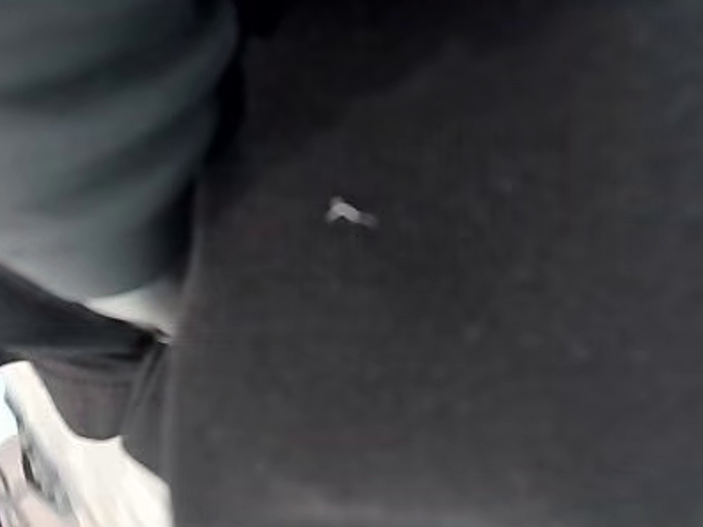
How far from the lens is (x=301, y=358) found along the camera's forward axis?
0.080 meters

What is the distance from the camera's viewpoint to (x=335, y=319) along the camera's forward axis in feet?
0.258

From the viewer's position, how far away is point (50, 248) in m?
0.072

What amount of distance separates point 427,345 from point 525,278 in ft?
0.050

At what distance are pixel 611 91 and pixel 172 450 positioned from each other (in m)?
0.084

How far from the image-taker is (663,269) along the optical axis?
6.7cm

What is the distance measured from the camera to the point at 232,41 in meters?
0.070

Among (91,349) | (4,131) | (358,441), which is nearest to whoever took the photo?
(4,131)

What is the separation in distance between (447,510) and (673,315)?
3.8 cm

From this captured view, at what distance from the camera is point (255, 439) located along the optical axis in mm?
82

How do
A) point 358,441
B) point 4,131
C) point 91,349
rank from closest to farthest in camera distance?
point 4,131 → point 358,441 → point 91,349

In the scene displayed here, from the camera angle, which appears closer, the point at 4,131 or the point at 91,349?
the point at 4,131

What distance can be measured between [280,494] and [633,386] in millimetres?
50

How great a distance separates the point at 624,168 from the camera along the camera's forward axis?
0.068 meters

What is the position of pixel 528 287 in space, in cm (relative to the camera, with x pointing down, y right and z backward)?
(0.3, 2.2, -7.2)

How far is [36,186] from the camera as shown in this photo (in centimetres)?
6.3

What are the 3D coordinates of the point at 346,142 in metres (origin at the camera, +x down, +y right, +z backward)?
(-0.018, -0.001, -0.078)

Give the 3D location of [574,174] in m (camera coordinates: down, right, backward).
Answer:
(-0.011, 0.027, -0.070)

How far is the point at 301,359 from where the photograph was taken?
0.080 metres

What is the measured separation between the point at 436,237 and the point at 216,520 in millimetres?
62

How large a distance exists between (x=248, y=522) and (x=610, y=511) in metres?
0.053

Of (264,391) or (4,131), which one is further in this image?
(264,391)
